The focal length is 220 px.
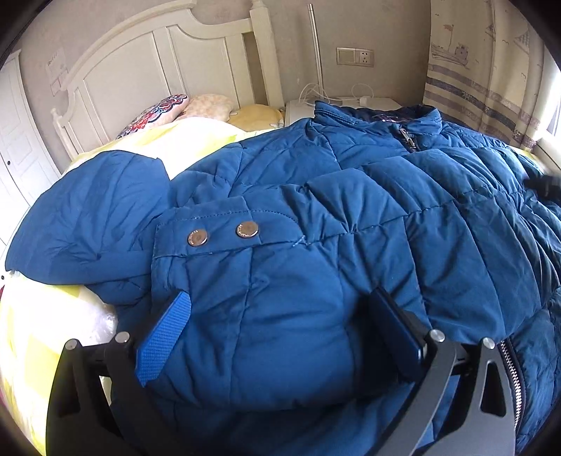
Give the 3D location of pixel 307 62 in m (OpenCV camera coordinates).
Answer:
(0.118, -0.720, 0.708)

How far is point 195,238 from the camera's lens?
12.3 centimetres

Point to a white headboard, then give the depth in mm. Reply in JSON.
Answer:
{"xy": [147, 69], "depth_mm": 641}

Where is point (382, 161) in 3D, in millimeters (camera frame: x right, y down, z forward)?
(90, -62, 168)

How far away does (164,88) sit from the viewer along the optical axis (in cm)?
73.4

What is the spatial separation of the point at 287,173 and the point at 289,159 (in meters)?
0.02

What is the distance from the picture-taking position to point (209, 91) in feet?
2.56

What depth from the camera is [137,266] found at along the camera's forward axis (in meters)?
0.12

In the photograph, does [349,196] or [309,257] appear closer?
[309,257]

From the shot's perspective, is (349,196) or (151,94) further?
(151,94)

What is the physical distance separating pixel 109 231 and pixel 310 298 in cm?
14.9

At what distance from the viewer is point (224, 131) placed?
0.30 m

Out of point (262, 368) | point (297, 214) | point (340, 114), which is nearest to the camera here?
point (262, 368)

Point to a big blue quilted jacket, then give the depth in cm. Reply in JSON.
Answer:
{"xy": [351, 196], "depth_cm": 13.4}

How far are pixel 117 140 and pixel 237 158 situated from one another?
255mm

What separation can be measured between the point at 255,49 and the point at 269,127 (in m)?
0.40

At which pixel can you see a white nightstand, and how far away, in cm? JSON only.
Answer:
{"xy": [378, 105], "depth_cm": 71.9}

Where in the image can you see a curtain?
(483, 77)

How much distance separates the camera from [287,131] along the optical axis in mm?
238

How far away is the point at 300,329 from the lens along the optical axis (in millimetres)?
94

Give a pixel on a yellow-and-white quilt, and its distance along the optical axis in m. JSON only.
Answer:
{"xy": [196, 140], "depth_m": 0.272}

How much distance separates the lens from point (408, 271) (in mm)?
107
